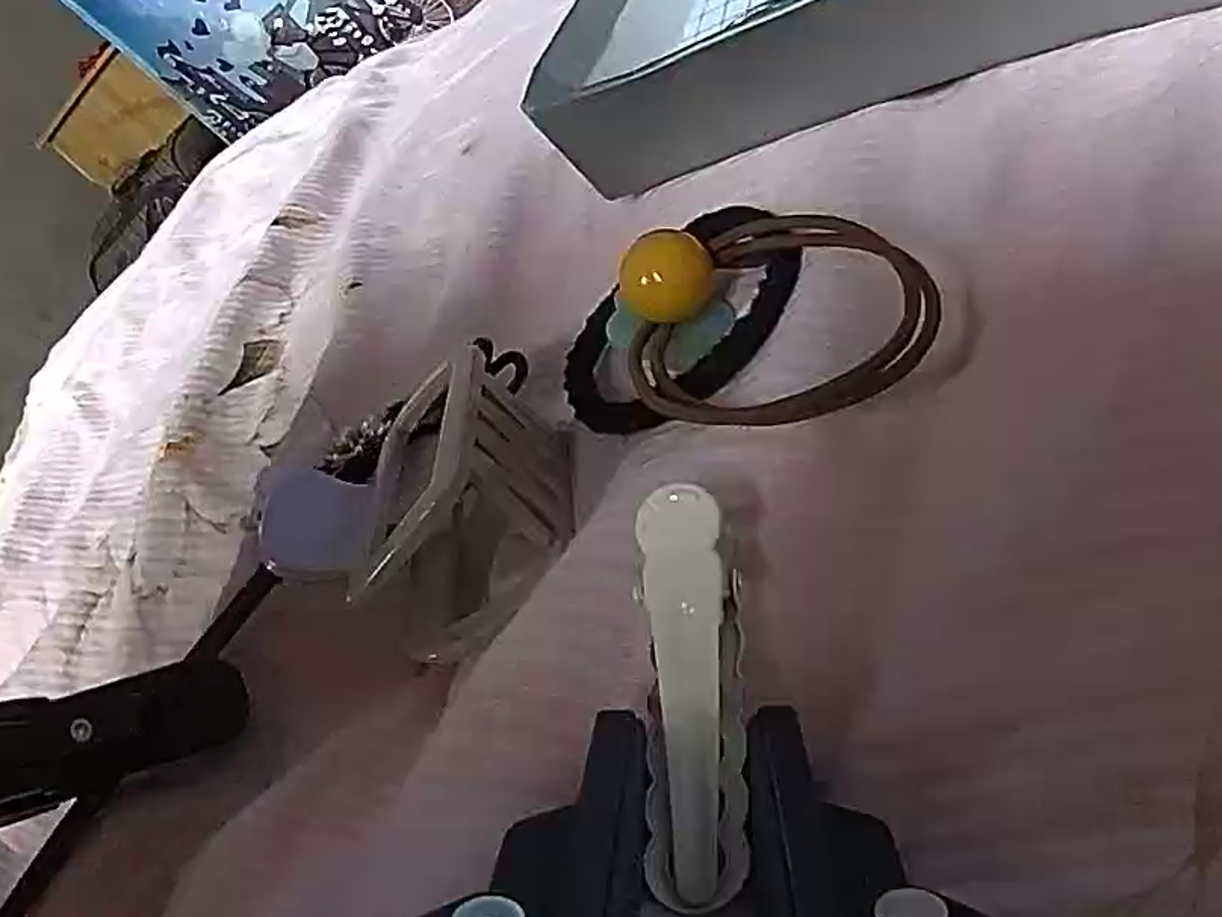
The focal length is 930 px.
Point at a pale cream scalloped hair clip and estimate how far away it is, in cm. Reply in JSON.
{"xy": [693, 631], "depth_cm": 12.9}
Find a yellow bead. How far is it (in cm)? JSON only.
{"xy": [667, 277], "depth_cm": 17.5}
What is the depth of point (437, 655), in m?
0.176
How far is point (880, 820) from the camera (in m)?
0.100
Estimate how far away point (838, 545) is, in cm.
13.5
